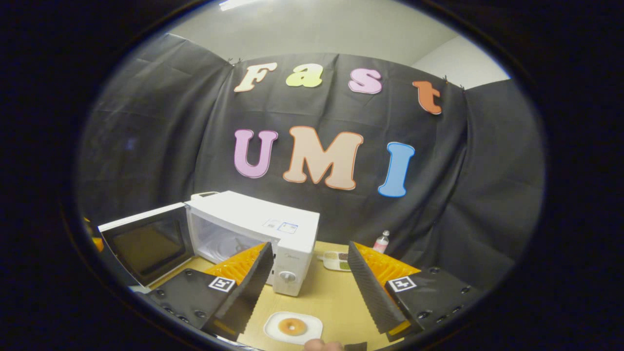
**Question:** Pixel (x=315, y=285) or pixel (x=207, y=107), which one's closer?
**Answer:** pixel (x=315, y=285)

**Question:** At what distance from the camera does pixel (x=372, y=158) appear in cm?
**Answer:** 74.4 centimetres

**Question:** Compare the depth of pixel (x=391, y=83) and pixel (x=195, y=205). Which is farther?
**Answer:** pixel (x=391, y=83)

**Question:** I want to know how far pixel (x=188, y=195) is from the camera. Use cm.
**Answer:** 81.6 centimetres

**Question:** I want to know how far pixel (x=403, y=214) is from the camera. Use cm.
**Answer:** 72.0 centimetres

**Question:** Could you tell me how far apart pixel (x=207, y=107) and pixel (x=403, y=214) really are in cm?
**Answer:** 140.4 centimetres

